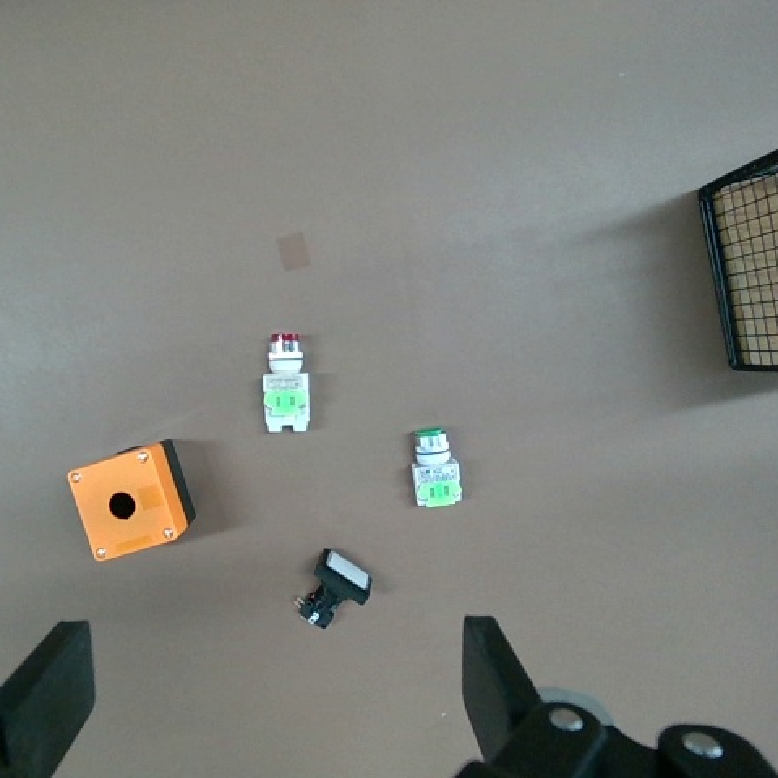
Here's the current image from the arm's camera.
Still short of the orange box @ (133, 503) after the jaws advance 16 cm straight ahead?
yes
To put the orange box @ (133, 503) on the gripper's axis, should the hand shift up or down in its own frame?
down
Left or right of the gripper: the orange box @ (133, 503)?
left
